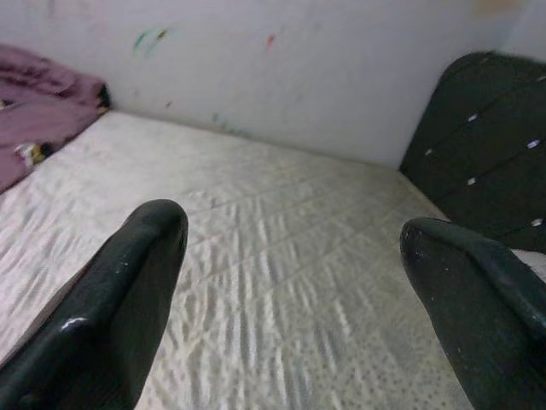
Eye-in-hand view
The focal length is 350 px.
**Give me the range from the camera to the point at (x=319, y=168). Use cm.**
136.5

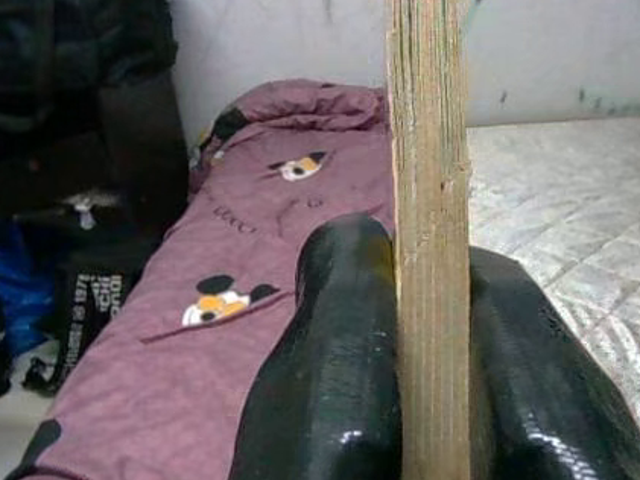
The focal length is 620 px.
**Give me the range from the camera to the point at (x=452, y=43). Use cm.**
7.3

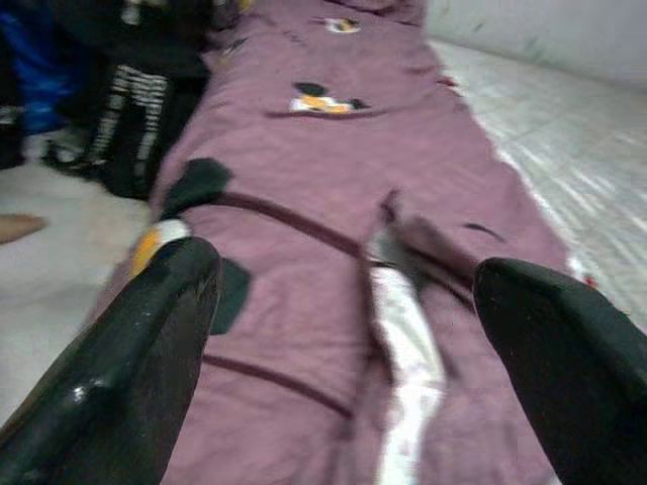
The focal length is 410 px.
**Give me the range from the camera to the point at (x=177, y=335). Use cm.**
7.2

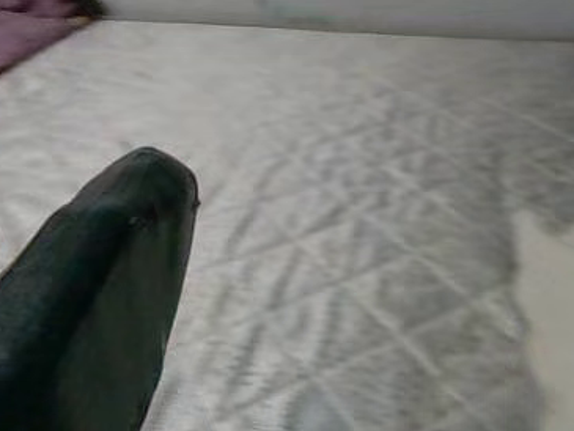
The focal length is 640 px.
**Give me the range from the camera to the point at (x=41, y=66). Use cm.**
131.7

